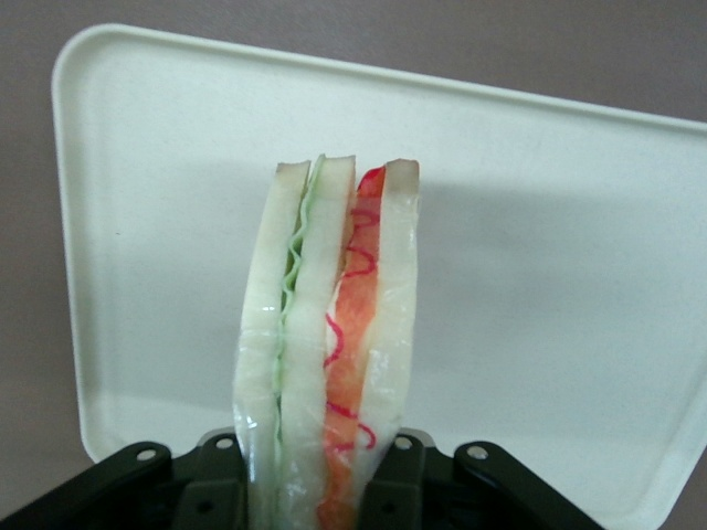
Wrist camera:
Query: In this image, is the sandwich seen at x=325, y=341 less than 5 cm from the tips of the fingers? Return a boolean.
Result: False
